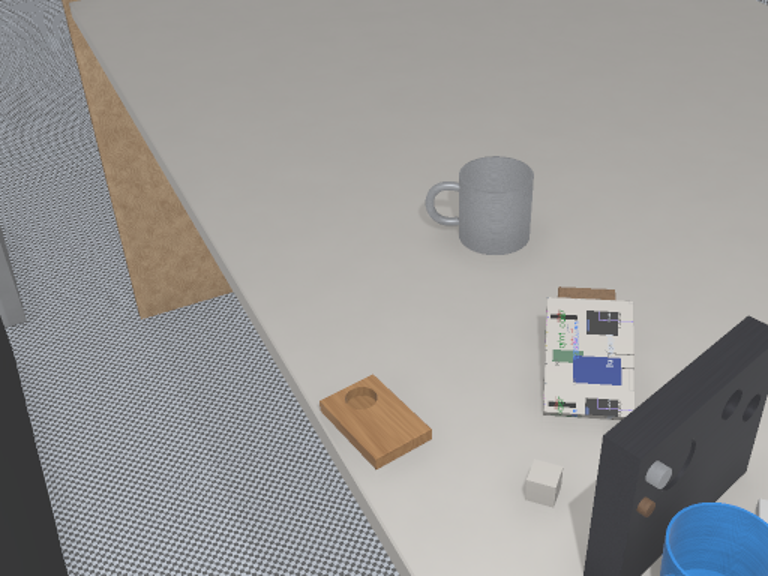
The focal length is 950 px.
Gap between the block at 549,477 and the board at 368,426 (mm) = 97
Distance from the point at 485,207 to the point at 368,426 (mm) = 313
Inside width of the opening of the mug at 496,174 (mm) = 78
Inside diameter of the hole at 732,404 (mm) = 27
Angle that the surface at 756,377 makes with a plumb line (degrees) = 0
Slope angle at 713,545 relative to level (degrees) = 87
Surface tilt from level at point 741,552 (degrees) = 87
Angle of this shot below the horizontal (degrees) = 37
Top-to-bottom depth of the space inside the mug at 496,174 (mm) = 75
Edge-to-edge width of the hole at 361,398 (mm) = 30
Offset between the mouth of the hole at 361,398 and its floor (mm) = 11
